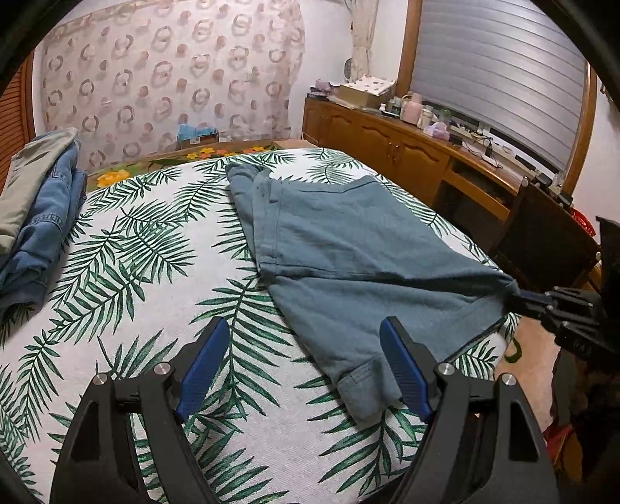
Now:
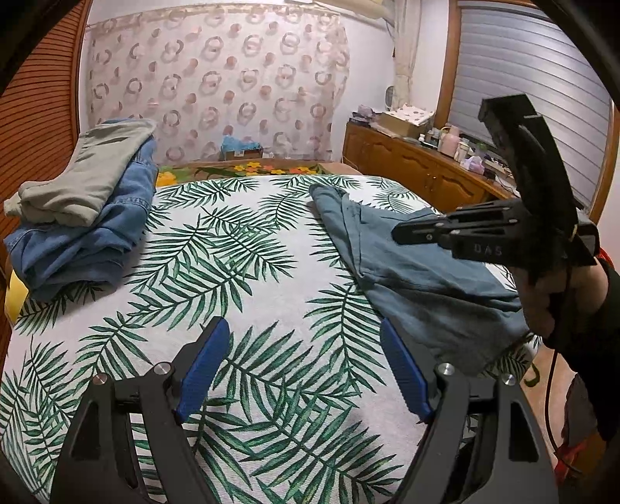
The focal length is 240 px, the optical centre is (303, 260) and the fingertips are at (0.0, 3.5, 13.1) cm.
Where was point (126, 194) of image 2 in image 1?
[41, 212]
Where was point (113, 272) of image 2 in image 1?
[36, 292]
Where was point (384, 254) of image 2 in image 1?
[294, 236]
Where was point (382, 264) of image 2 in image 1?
[288, 249]
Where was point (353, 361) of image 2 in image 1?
[239, 376]
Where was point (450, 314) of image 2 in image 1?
[382, 306]
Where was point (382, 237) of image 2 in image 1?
[295, 214]
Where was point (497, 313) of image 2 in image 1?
[453, 299]
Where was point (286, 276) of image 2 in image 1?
[181, 275]
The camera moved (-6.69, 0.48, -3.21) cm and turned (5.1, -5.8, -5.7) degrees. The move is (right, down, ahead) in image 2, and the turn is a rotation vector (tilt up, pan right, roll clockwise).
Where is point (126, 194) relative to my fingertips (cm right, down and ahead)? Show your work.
Match in image 1: (41, 212)
Lens distortion: too large to triangulate
Depth ≈ 18.5 cm
Right of the camera ≈ -17.7 cm
Down from the camera ≈ -6.6 cm
From the fingertips = (right, down, depth) - fingertips = (-17.7, -6.6, 18.5) - (0.0, 3.5, 13.1) = (-17.7, -10.1, 5.4) cm
Between the fingers? no
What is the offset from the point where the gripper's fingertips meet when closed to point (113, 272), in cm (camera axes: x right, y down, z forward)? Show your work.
Match in image 1: (36, 292)
Lens distortion: too large to triangulate
Depth ≈ 16.7 cm
Right of the camera ≈ -17.3 cm
Down from the camera ≈ 1.1 cm
From the fingertips = (right, down, depth) - fingertips = (-17.3, 1.1, 16.7) - (0.0, 3.5, 13.1) = (-17.3, -2.4, 3.6) cm
Between the fingers? no
